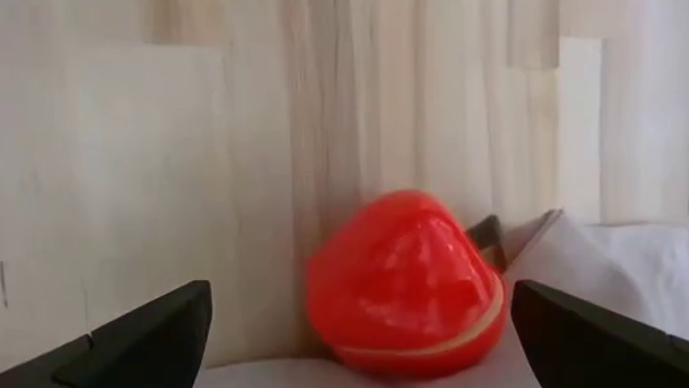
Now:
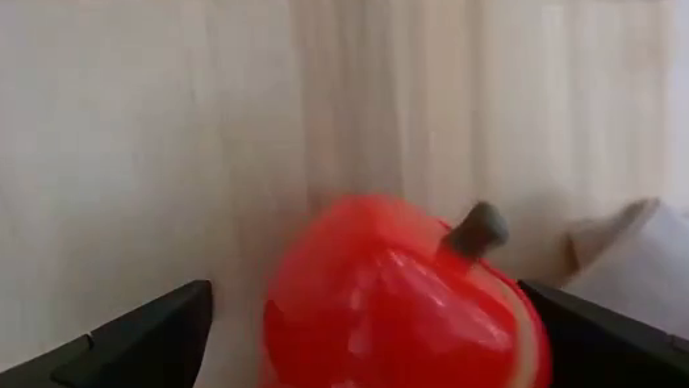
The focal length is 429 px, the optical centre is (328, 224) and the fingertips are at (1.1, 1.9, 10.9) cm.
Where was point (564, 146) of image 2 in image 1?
[484, 170]
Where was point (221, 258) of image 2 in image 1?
[228, 246]
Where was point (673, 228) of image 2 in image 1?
[571, 232]
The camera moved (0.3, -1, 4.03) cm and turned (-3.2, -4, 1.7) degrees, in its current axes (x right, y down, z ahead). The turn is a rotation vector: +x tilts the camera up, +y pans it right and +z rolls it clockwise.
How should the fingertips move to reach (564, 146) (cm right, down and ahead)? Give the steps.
Match in image 1: (484, 170)
Lens distortion: small
With the camera's turn undone = (484, 170) rotated by (3.2, 4, -1.7) degrees = (518, 138)
Parallax in x = 518 - 564 = -46 px
Pixels from centre = 518 - 328 = 190 px
Depth = (focal length * move right - pixels from centre * move ahead) / parallax = (429 * 0.3 - 190 * 4.03) / (-46) = (128.7 - 765.7) / (-46) = -637 / (-46) = 13.8 cm
Right of the camera = (x - centre x) * depth / focal length = (564 - 328) * 13.8 / 429 = 7.6 cm
Down from the camera = (y - centre y) * depth / focal length = (146 - 224) * 13.8 / 429 = -2.5 cm
From the fingertips = (right, down, depth) - fingertips = (7.6, -2.5, 13.8) - (1.1, 1.9, 10.9) = (6.5, -4.4, 2.9) cm
Between the fingers? no
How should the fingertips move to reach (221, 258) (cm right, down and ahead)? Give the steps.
Match in image 1: (228, 246)
Lens distortion: small
With the camera's turn undone = (228, 246) rotated by (3.2, 4, -1.7) degrees = (260, 224)
Parallax in x = 260 - 221 = 39 px
Pixels from centre = 260 - 328 = -68 px
Depth = (focal length * move right - pixels from centre * move ahead) / parallax = (429 * 0.3 - (-68) * 4.03) / 39 = (128.7 - (-274.04)) / 39 = 402.74 / 39 = 10.3 cm
Right of the camera = (x - centre x) * depth / focal length = (221 - 328) * 10.3 / 429 = -2.6 cm
Down from the camera = (y - centre y) * depth / focal length = (258 - 224) * 10.3 / 429 = 0.8 cm
From the fingertips = (right, down, depth) - fingertips = (-2.6, 0.8, 10.3) - (1.1, 1.9, 10.9) = (-3.7, -1.1, -0.6) cm
Between the fingers? maybe
